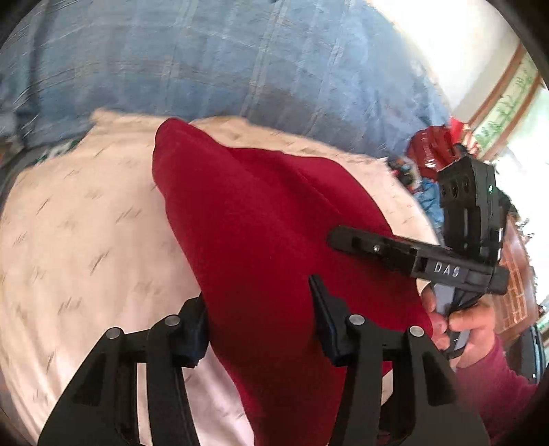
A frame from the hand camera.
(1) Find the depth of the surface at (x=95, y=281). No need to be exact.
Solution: 12 centimeters.
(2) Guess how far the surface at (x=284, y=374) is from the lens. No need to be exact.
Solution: 7 centimeters.
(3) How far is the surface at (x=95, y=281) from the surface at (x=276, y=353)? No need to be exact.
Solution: 15 centimeters.
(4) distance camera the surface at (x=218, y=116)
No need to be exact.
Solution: 32 centimeters.
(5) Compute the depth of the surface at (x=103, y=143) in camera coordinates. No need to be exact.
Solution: 20 centimeters.
